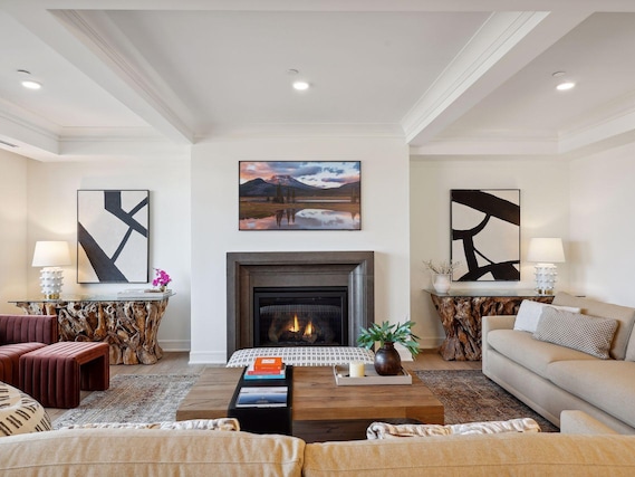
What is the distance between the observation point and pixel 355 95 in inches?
135

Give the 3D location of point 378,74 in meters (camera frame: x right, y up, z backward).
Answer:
(0.45, 1.21, -3.00)

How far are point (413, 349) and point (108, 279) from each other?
376 cm

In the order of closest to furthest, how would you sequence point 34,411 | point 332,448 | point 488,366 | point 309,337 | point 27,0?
point 332,448, point 34,411, point 27,0, point 488,366, point 309,337

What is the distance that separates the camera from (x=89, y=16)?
209 centimetres

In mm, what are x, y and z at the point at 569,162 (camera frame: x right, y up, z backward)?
(3108, 938, -5120)

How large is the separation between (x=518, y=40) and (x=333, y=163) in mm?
2391

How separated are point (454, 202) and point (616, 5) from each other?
3269 millimetres

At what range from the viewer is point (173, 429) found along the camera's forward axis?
1.11m

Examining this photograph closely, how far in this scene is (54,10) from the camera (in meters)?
1.83

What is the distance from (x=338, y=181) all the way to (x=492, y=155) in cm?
184

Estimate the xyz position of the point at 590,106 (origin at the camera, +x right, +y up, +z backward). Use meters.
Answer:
(2.50, 1.21, -3.80)

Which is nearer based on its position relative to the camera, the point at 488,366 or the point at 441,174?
the point at 488,366

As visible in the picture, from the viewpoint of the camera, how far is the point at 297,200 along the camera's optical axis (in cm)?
437

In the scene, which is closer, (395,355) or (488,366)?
(395,355)

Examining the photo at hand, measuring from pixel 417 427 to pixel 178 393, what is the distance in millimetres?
2810

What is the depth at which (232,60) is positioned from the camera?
2725 millimetres

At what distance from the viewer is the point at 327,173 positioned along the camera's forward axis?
4.37 metres

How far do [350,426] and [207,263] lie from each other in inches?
98.8

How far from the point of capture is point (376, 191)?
441cm

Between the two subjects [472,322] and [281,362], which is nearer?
[281,362]

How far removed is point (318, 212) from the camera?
173 inches

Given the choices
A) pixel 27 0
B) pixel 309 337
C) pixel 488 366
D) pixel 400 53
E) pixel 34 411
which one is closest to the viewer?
pixel 34 411
